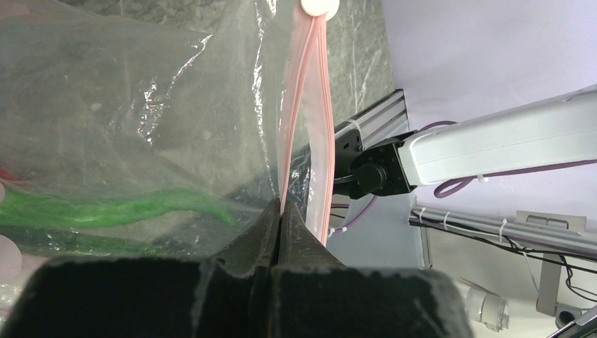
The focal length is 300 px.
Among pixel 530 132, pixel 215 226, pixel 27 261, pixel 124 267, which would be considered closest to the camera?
pixel 124 267

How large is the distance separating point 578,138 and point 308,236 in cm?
26.5

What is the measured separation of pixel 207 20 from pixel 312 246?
1.020 feet

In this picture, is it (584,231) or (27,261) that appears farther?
(584,231)

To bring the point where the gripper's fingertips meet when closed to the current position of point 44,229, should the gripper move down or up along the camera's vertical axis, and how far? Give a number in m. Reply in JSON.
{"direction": "down", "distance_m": 0.028}

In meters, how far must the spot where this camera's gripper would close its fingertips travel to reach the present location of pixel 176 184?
0.202

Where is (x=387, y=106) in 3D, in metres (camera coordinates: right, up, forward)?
(0.178, 0.127, 0.601)

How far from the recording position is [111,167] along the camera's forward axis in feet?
0.882

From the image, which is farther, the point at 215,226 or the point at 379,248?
the point at 379,248

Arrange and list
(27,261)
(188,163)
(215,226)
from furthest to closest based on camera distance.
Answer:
(215,226), (188,163), (27,261)

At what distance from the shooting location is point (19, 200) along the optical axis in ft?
0.742

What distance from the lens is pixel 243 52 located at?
0.355 metres

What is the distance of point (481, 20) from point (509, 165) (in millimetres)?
334

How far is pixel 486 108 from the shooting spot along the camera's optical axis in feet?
1.800

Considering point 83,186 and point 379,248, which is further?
point 379,248

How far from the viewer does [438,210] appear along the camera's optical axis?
2.308ft

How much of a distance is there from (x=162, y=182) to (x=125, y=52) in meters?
0.124

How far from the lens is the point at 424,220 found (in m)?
0.707

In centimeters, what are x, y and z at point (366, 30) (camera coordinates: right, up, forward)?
(12.1, 24.6, 53.1)

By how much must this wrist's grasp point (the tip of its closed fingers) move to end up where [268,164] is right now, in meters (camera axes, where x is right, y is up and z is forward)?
(-0.032, 0.026, 0.248)

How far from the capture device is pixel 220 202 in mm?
350

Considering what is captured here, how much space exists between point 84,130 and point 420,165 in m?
0.329

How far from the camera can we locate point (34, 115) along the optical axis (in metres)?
0.228

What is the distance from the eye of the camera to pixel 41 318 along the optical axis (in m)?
0.030

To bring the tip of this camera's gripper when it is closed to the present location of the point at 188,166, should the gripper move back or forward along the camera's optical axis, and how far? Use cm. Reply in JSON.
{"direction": "forward", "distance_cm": 17.0}

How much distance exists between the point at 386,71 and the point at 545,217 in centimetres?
42.0

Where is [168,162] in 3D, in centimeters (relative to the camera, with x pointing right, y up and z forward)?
(-13.0, 0.9, 30.5)
